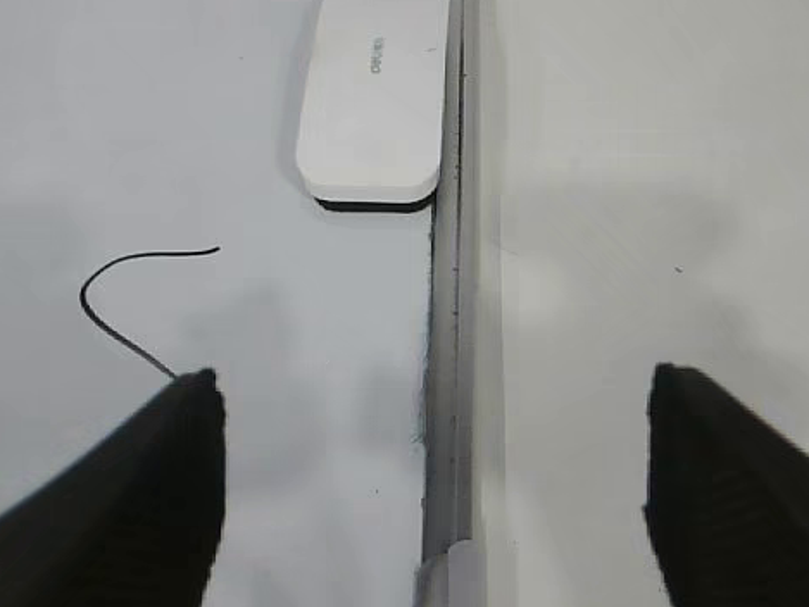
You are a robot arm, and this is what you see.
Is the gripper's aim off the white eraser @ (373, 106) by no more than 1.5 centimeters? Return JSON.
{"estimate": false}
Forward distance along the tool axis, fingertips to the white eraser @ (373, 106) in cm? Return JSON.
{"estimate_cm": 26.5}
